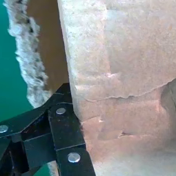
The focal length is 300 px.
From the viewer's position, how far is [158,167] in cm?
12.9

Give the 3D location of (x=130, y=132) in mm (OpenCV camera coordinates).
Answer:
(17, 18, 122)

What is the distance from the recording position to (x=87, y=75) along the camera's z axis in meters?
0.111

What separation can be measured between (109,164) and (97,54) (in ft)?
0.169

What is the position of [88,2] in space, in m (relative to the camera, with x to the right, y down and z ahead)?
(0.000, -0.028, 0.097)

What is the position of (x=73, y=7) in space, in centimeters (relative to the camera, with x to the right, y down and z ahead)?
(-0.5, -2.7, 9.8)

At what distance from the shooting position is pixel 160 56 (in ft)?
0.340

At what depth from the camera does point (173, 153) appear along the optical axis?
0.408ft

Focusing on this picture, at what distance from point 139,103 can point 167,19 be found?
0.035 meters

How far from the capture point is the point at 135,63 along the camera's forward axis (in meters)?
0.106

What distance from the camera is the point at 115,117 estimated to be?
12.0 cm

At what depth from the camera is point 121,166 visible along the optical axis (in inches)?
5.16

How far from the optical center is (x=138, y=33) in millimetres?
100

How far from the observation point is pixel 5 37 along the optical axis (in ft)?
3.420
